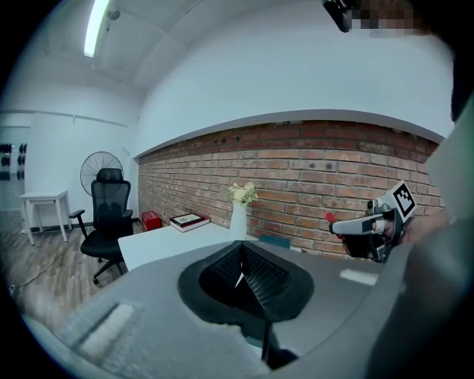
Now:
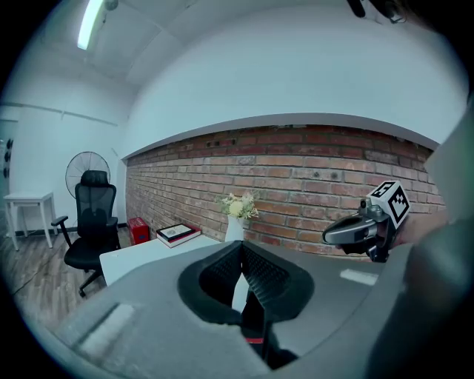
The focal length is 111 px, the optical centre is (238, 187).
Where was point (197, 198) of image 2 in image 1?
[206, 189]
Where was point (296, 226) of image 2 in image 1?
[294, 213]
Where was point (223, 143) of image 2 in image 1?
[228, 140]
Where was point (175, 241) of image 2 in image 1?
[187, 227]
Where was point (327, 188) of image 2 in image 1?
[322, 177]
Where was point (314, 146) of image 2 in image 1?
[310, 139]
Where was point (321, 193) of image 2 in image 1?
[316, 182]
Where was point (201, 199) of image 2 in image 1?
[209, 190]
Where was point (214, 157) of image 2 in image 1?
[221, 152]
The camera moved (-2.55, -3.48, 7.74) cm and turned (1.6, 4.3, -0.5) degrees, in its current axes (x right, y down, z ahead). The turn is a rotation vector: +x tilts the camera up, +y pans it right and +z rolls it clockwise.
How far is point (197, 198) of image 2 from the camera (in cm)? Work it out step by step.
Same point in image 1: (206, 189)
Lens distortion: small
With the camera's turn undone = (206, 189) rotated by (-1.6, -4.3, 0.5) degrees = (197, 192)
Shift in y = 192 - 198 = -6 px, too small to triangulate
Estimated depth: about 76.1 cm
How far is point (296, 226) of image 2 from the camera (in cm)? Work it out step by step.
Same point in image 1: (294, 213)
Lens distortion: too large to triangulate
Estimated depth: about 48.8 cm
